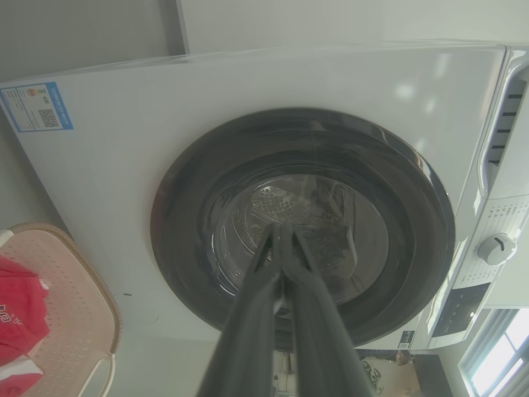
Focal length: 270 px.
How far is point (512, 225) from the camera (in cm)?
43.5
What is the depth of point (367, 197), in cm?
40.7
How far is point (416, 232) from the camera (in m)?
0.40
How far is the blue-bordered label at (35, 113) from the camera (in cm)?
40.5
